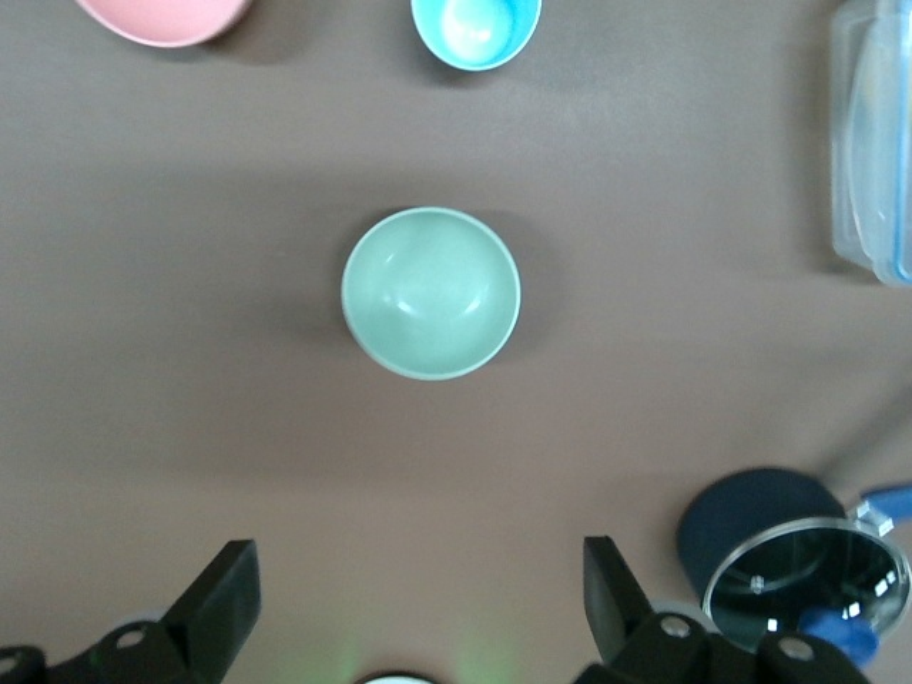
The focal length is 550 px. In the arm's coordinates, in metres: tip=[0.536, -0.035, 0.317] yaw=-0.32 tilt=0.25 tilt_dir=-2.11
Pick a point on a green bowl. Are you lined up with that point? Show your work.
Green bowl: pixel (432, 277)
Going straight down, the gripper lands at: (462, 282)
Offset right in the image ≈ -0.026 m
Offset up in the image ≈ 0.004 m
Image right, in the arm's axes = (cos(yaw), sin(yaw)) = (cos(-0.32), sin(-0.32)) = (0.949, -0.315)
Image up, in the arm's axes = (-sin(yaw), cos(yaw)) = (0.315, 0.949)
Move = offset right × image right + offset up × image up = -0.026 × (0.949, -0.315) + 0.004 × (0.315, 0.949) = (-0.023, 0.012) m
New position = tip + move = (0.536, -0.035) + (-0.023, 0.012) = (0.513, -0.023) m
Length of the move = √((-0.023)² + 0.012²) = 0.026 m
Lined up (within 0.02 m)? 0.026 ≥ 0.02, so no
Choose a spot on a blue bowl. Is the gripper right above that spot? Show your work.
Blue bowl: pixel (473, 34)
Going straight down, the gripper lands at: (462, 282)
Offset right in the image ≈ 0.009 m
Offset up in the image ≈ 0.184 m
Image right, in the arm's axes = (cos(yaw), sin(yaw)) = (cos(-0.32), sin(-0.32)) = (0.949, -0.315)
Image up, in the arm's axes = (-sin(yaw), cos(yaw)) = (0.315, 0.949)
Move = offset right × image right + offset up × image up = 0.009 × (0.949, -0.315) + 0.184 × (0.315, 0.949) = (0.067, 0.172) m
New position = tip + move = (0.536, -0.035) + (0.067, 0.172) = (0.603, 0.137) m
Length of the move = √(0.067² + 0.172²) = 0.185 m
Lined up (within 0.02 m)? 0.185 ≥ 0.02, so no
